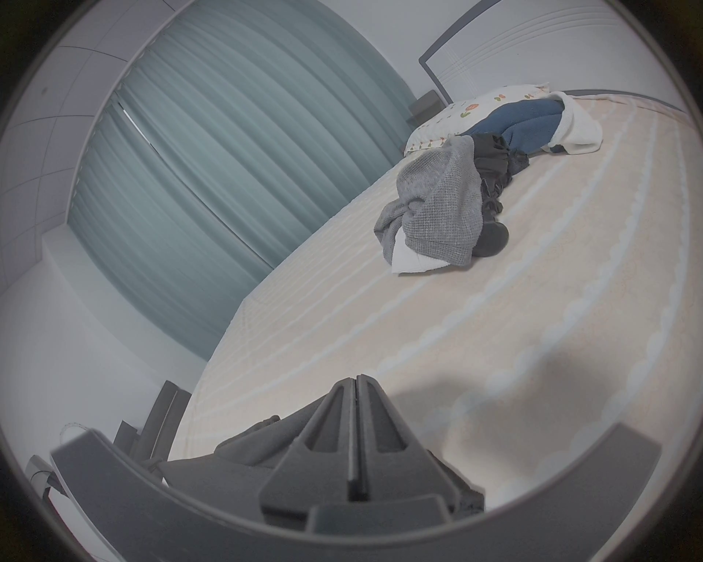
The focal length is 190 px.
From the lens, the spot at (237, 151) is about 1038 mm away.
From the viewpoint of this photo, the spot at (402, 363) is 187 mm away.
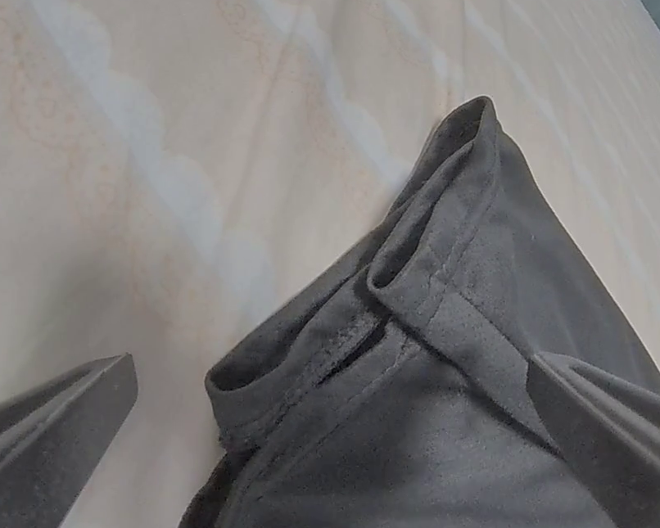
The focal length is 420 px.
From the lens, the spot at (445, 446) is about 132 mm away.
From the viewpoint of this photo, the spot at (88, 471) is 77 mm away.
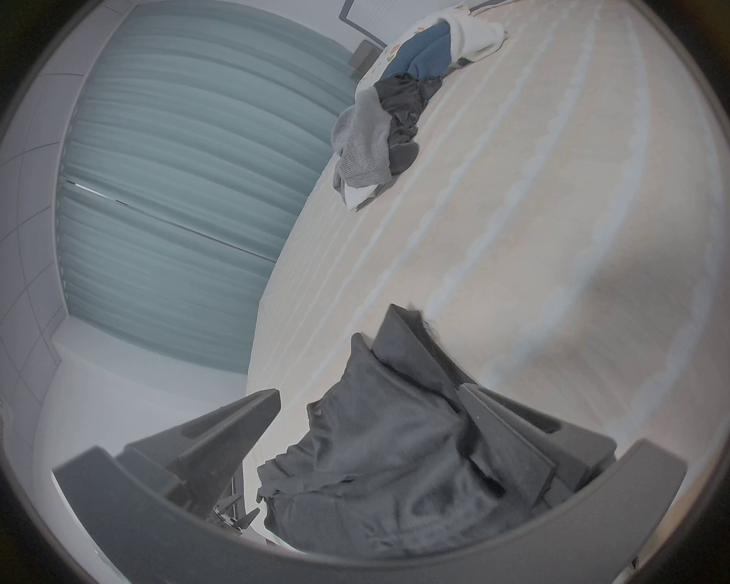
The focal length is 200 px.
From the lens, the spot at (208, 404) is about 1647 mm away.
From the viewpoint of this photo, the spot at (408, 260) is 212 mm away.
